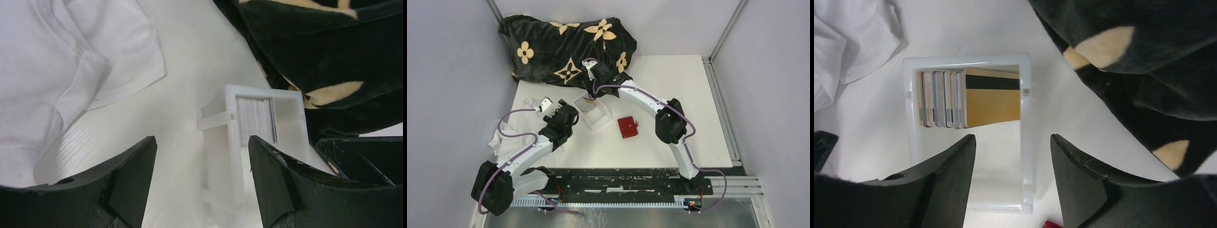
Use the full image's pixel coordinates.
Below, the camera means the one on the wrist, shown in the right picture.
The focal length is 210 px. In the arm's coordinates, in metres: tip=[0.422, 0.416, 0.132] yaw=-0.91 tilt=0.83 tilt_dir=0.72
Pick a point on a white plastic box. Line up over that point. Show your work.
White plastic box: pixel (1026, 118)
Going straight down, the gripper lands at: (1018, 122)
Error right in the image ≈ 0.009 m
Error up in the image ≈ 0.010 m
Image right, in the arm's axes = (cos(yaw), sin(yaw)) = (cos(-0.91), sin(-0.91)) = (0.614, -0.790)
Image up, in the arm's axes = (-sin(yaw), cos(yaw)) = (0.790, 0.614)
Move = error right × image right + error up × image up = 0.009 × (0.614, -0.790) + 0.010 × (0.790, 0.614) = (0.013, -0.001) m
Target = tip + move = (0.422, 0.416) + (0.013, -0.001) = (0.435, 0.415) m
Length of the move = √(0.013² + (-0.001)²) = 0.013 m
Lined up already (within 0.02 m)? 0.013 < 0.02, so yes
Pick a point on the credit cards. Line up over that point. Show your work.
Credit cards: pixel (956, 98)
Going straight down, the gripper lands at: (1018, 122)
Error right in the image ≈ -0.056 m
Error up in the image ≈ 0.028 m
Image right, in the arm's axes = (cos(yaw), sin(yaw)) = (cos(-0.91), sin(-0.91)) = (0.614, -0.790)
Image up, in the arm's axes = (-sin(yaw), cos(yaw)) = (0.790, 0.614)
Move = error right × image right + error up × image up = -0.056 × (0.614, -0.790) + 0.028 × (0.790, 0.614) = (-0.012, 0.061) m
Target = tip + move = (0.422, 0.416) + (-0.012, 0.061) = (0.410, 0.477) m
Length of the move = √((-0.012)² + 0.061²) = 0.062 m
Lined up already (within 0.02 m)? 0.062 ≥ 0.02, so no
